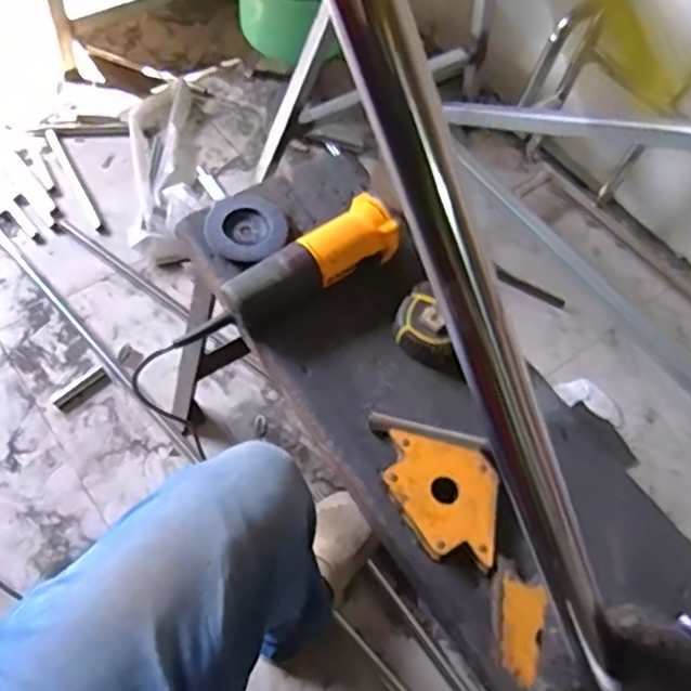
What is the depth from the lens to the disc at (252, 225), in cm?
79.4
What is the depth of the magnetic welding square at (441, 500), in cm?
64.1
